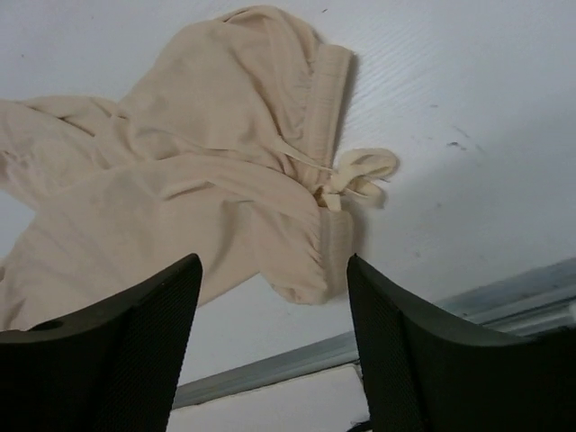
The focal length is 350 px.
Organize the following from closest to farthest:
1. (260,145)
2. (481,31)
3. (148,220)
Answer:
(481,31) → (260,145) → (148,220)

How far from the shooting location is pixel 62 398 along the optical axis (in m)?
0.060

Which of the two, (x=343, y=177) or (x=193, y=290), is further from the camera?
(x=343, y=177)

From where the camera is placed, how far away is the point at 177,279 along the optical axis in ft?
0.382

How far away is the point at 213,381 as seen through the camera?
0.465 meters

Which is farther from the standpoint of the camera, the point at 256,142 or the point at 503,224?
the point at 256,142

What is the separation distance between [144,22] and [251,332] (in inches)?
15.41

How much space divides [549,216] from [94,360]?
1.111 ft

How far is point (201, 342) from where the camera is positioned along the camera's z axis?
46.1 centimetres

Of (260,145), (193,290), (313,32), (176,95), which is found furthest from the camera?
(176,95)

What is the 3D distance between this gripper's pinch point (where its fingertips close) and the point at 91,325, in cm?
8.3

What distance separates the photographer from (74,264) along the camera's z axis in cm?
53.0

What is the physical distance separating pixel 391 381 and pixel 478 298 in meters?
0.279

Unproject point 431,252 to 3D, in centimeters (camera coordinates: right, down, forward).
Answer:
(13.5, 2.9, 33.0)

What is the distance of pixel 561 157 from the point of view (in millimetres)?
279

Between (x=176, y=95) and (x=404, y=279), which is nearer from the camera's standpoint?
(x=404, y=279)

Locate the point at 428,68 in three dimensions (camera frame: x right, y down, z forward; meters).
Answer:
(0.123, -0.134, 0.306)

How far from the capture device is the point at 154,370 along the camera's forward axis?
9.7 centimetres

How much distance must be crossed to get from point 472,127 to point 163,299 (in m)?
0.296

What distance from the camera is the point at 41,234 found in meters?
0.548

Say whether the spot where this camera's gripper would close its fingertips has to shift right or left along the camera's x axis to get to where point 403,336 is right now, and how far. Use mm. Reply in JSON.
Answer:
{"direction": "right", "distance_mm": 32}

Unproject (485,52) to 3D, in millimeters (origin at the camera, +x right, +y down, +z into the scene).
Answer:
(163, -139, 288)

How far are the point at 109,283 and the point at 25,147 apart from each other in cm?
24.9

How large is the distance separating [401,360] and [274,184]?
0.999 ft

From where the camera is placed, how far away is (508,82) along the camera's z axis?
28.5 cm

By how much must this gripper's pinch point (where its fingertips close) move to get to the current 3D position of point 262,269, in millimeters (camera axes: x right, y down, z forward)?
(-22, 35, 230)

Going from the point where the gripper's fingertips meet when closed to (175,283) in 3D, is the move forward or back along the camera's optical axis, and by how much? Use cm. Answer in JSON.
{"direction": "back", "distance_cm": 3.6}
